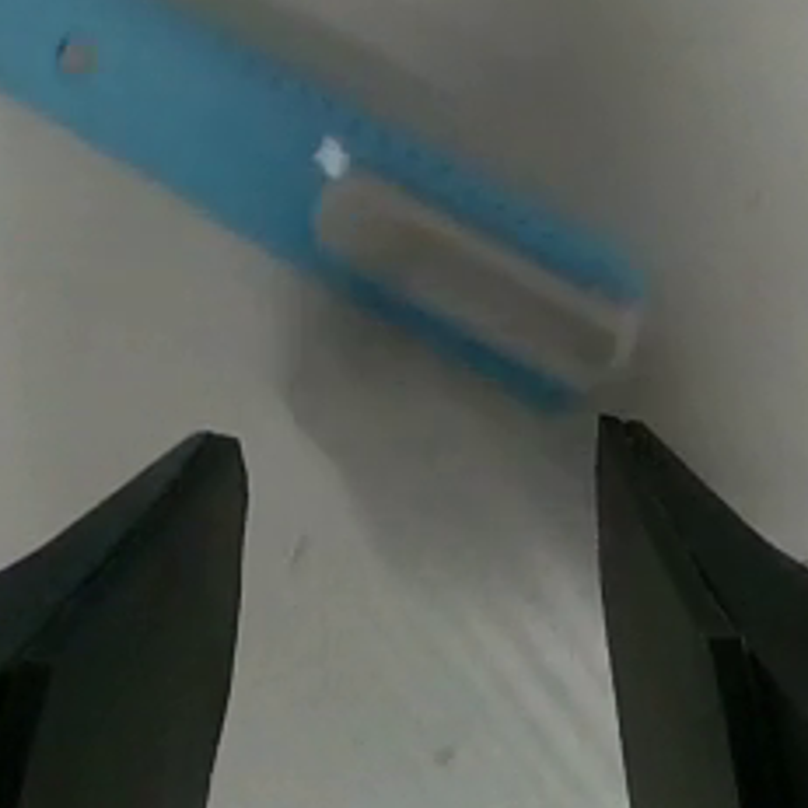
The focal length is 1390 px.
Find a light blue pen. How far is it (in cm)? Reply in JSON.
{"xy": [358, 201], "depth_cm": 14.4}
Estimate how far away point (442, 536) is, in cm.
15.9
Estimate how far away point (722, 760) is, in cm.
8.2
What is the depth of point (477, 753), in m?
0.163
